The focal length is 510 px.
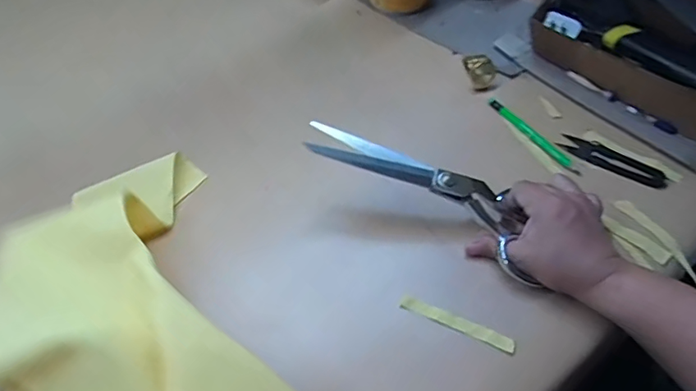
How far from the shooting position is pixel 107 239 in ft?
1.350

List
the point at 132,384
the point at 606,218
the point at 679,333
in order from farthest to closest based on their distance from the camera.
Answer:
the point at 606,218
the point at 679,333
the point at 132,384

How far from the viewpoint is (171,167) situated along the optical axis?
1.599ft

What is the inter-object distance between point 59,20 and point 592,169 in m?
0.699

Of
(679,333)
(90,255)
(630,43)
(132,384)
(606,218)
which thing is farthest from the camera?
(630,43)

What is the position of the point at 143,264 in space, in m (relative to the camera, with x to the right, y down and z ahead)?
(-0.156, 0.052, 0.390)

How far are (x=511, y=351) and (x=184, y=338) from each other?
23.8 centimetres

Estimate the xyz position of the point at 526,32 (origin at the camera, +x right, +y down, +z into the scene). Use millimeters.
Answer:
(208, -189, 594)

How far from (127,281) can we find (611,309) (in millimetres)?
357

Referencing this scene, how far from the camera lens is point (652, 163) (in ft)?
1.585

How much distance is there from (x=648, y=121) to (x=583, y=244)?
8.24 inches

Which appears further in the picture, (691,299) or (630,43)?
(630,43)

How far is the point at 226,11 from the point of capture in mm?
643

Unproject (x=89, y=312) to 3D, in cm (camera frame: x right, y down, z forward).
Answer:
(-17.4, 7.9, 34.3)

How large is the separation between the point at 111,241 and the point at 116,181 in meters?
0.091

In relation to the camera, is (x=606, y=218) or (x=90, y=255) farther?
(x=606, y=218)

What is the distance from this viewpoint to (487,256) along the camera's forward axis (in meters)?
0.432

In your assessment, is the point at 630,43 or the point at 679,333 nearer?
the point at 679,333

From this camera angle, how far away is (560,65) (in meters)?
0.563

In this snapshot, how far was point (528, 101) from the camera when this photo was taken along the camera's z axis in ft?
1.778

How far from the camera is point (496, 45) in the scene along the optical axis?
601 mm

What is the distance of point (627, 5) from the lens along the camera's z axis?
0.530 meters

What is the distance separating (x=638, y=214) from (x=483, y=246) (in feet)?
0.479
